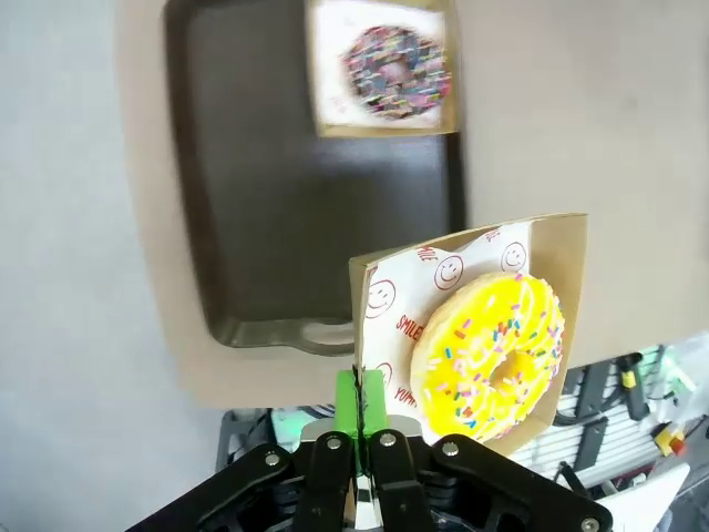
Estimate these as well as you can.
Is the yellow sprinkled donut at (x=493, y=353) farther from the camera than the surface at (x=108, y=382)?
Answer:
No.
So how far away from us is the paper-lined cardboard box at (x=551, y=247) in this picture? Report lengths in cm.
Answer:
19.6 centimetres.
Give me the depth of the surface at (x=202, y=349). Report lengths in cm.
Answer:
45.2 centimetres.
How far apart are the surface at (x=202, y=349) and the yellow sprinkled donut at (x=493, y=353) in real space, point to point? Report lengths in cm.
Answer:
37.3 centimetres.
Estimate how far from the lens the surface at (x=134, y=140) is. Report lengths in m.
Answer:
0.373 metres.
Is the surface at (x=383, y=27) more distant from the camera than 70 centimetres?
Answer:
No.
